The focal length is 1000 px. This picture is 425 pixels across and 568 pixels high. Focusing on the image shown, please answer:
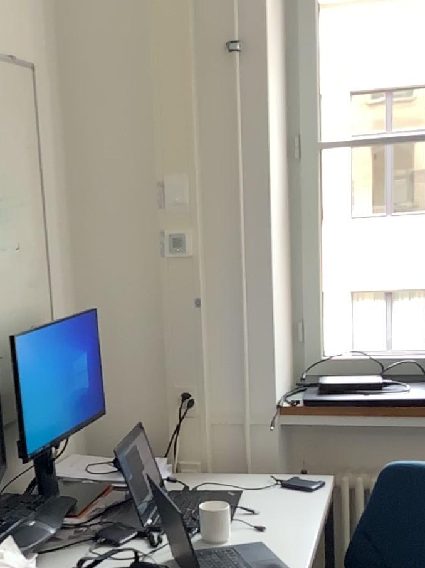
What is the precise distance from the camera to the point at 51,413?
3025 mm

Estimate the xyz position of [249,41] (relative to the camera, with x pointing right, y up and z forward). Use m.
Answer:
(0.11, 0.73, 3.14)

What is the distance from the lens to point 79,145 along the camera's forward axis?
327 centimetres

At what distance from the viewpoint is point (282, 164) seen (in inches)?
130

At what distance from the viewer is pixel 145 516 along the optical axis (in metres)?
2.67

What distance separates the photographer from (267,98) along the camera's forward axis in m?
3.21

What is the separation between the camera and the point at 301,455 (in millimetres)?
3313

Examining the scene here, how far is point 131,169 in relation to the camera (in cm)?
323

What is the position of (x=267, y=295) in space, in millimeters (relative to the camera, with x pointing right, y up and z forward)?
(173, -39, 3171)

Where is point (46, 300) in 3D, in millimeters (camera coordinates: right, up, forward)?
(-512, -50, 3077)

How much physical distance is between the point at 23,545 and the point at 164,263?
3.79 feet

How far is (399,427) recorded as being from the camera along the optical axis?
3232 millimetres

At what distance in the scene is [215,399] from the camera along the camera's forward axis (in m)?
3.17
